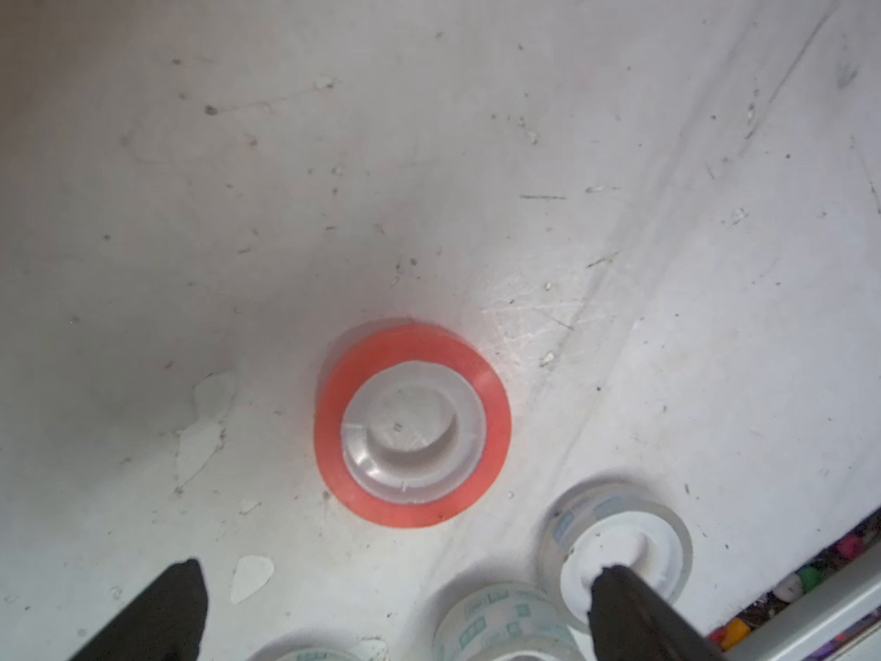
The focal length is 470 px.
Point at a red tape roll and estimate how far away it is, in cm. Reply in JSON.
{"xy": [418, 342], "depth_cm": 12.4}
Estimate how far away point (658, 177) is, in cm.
12.7
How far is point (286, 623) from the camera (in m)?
0.148
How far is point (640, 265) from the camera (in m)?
0.132
